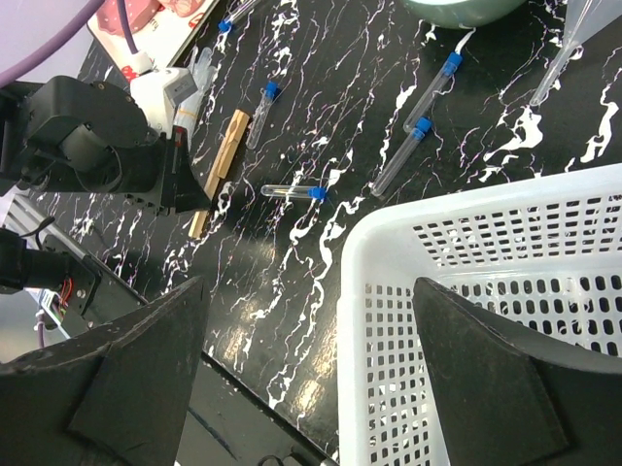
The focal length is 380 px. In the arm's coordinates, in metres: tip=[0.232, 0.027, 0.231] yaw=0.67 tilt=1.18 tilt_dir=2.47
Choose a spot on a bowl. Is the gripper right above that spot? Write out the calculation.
Bowl: pixel (445, 14)
Spot straight below the gripper: (432, 312)
Offset right in the picture ~ 0.045 m
Offset up in the picture ~ 0.249 m
Picture right, in the arm's axes = (cos(yaw), sin(yaw)) = (cos(0.67), sin(0.67)) = (0.784, 0.621)
Picture up, in the arm's axes = (-sin(yaw), cos(yaw)) = (-0.621, 0.784)
Move = offset right * picture right + offset up * picture up = 0.045 * (0.784, 0.621) + 0.249 * (-0.621, 0.784) = (-0.119, 0.223) m
Target = tip + move = (0.232, 0.027) + (-0.119, 0.223) = (0.113, 0.250) m
Length of the move = sqrt((-0.119)**2 + 0.223**2) = 0.253 m
Lined up (within 0.02 m)? 0.253 >= 0.02, so no
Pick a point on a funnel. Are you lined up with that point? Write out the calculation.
Funnel: pixel (588, 16)
Spot straight below the gripper: (432, 312)
Offset right in the picture ~ 0.146 m
Offset up in the picture ~ 0.225 m
Picture right, in the arm's axes = (cos(yaw), sin(yaw)) = (cos(0.67), sin(0.67)) = (0.784, 0.621)
Picture up, in the arm's axes = (-sin(yaw), cos(yaw)) = (-0.621, 0.784)
Move = offset right * picture right + offset up * picture up = 0.146 * (0.784, 0.621) + 0.225 * (-0.621, 0.784) = (-0.025, 0.267) m
Target = tip + move = (0.232, 0.027) + (-0.025, 0.267) = (0.207, 0.294) m
Length of the move = sqrt((-0.025)**2 + 0.267**2) = 0.268 m
Lined up (within 0.02 m)? 0.268 >= 0.02, so no
